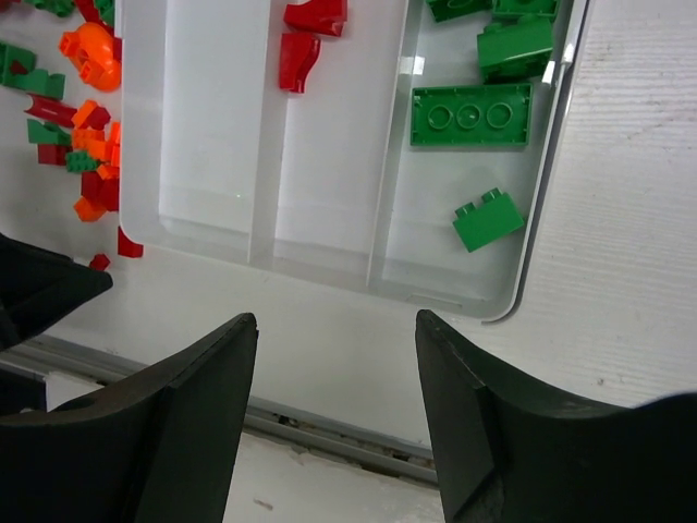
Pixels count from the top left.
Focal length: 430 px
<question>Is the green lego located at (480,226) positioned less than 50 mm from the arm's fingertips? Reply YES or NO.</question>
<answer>NO</answer>
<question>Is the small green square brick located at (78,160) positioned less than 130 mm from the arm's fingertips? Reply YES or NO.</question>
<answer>NO</answer>
